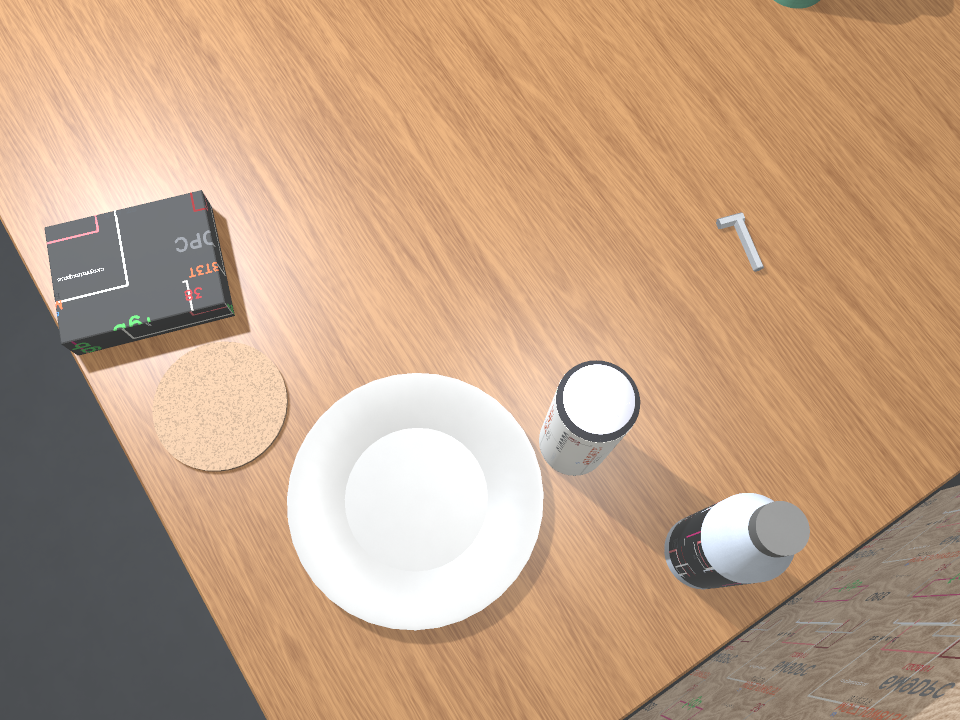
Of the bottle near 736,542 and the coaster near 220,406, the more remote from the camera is the coaster.
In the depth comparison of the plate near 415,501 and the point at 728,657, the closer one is the plate near 415,501.
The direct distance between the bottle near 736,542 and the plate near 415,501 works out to 243 mm.
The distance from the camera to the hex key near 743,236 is 693 mm.
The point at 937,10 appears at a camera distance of 774 mm.
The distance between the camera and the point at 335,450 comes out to 631 mm.
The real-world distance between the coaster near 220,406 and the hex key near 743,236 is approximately 445 mm.
